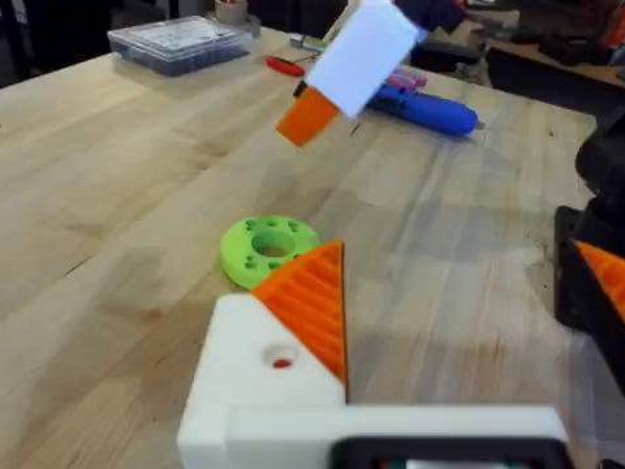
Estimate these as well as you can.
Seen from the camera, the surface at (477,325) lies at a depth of 0.390m.
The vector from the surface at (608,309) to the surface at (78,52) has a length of 2.708m.
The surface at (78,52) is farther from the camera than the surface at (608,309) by 2.244m.
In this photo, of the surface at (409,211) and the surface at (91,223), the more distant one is the surface at (409,211).
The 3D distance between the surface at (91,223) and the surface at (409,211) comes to 0.315m.
